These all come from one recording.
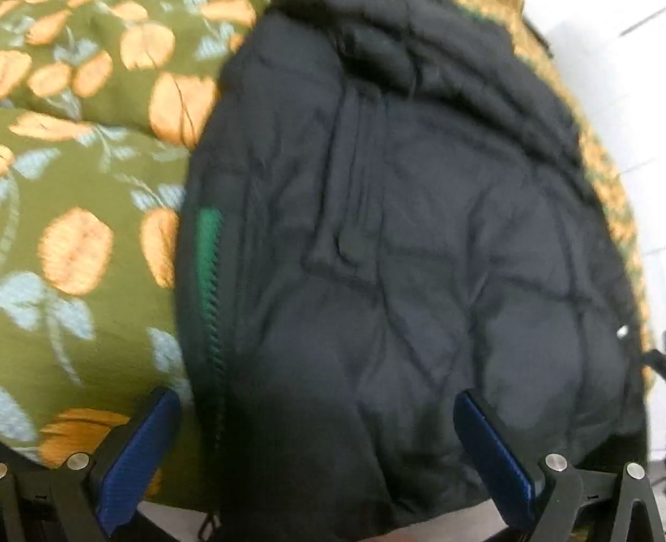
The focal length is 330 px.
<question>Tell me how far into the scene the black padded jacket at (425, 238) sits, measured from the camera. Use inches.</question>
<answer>7 inches</answer>
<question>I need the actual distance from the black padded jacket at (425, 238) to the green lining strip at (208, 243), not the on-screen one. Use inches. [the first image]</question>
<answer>4 inches</answer>
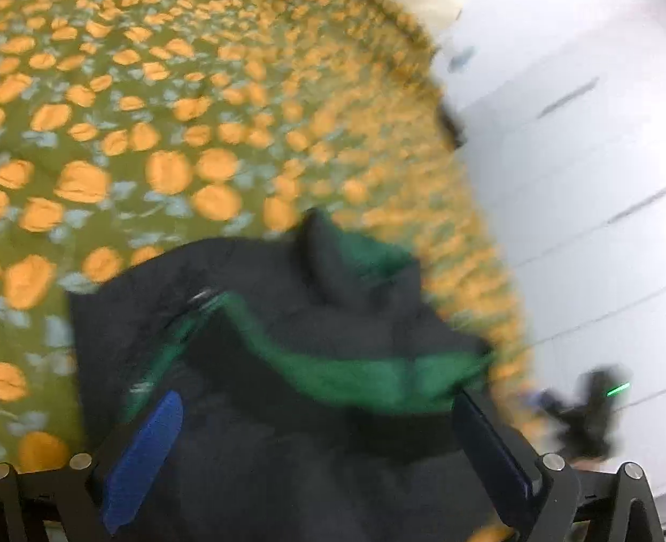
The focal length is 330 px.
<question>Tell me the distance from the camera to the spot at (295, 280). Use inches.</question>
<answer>12 inches</answer>
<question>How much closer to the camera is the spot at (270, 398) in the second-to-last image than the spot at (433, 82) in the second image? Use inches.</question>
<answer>42 inches</answer>
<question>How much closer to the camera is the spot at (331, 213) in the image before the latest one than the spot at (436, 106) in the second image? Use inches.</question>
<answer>43 inches</answer>
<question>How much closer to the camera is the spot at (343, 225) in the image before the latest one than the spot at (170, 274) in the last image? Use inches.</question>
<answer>3 inches</answer>
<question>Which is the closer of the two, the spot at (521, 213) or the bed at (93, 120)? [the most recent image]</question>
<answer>the bed at (93, 120)</answer>
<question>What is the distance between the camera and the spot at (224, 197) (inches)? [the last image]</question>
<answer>13 inches</answer>
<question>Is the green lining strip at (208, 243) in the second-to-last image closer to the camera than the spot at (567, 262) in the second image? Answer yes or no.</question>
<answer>yes</answer>
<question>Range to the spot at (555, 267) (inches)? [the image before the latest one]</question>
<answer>9 inches</answer>
